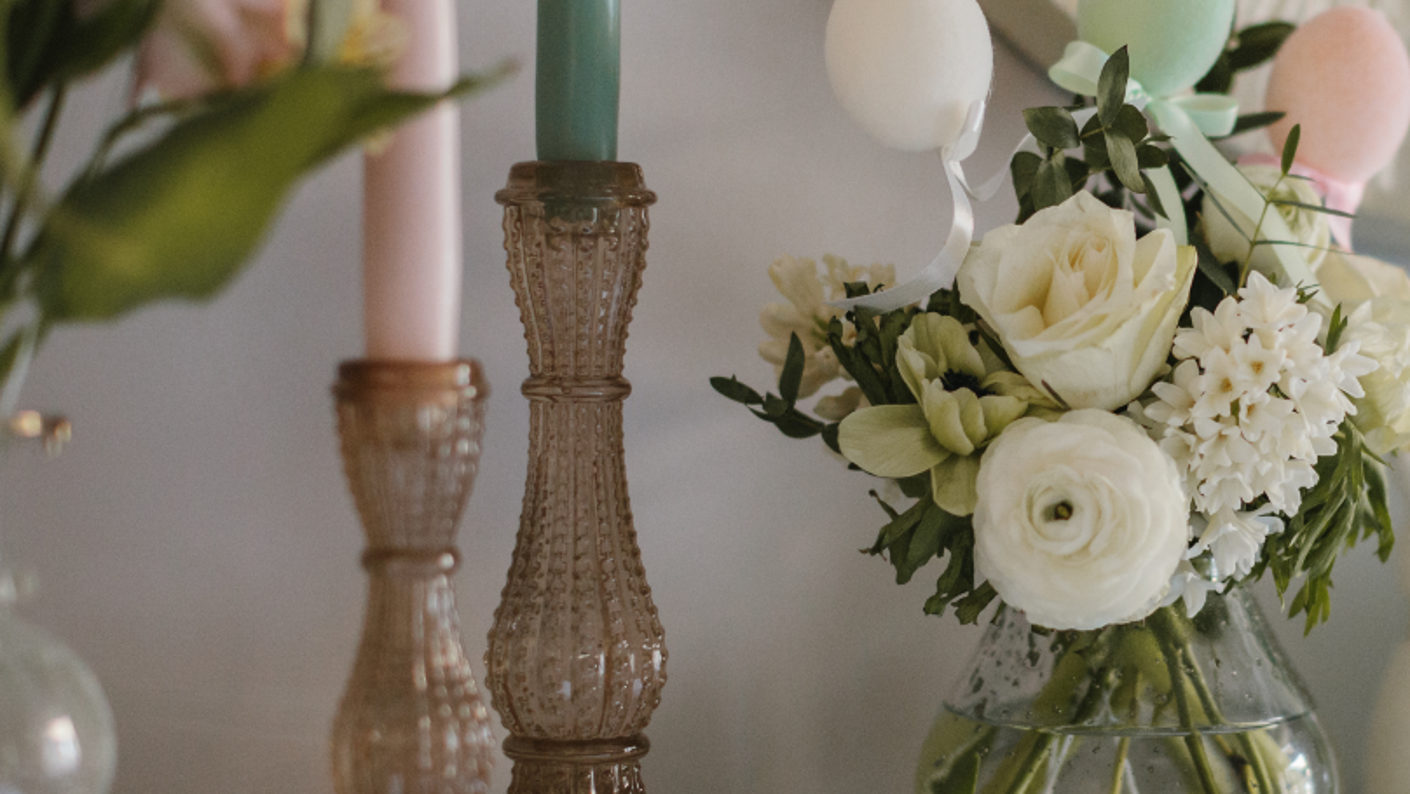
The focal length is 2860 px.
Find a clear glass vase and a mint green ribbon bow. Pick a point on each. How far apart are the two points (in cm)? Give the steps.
Clear glass vase: pixel (1128, 772), depth ≈ 71.0 cm
Mint green ribbon bow: pixel (1196, 156), depth ≈ 71.7 cm
Difference in the image plane ≈ 15.4 cm
Depth difference = 71.7 - 71.0 = 0.7 cm
Total distance = √(difference in the image plane² + depth difference²) = √(15.4² + 0.7²) = 15.4 cm
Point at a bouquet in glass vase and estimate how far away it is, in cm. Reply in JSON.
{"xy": [1121, 423], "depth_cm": 67.4}
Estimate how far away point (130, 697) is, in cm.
71.6
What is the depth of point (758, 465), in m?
0.805
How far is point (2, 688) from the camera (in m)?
0.594
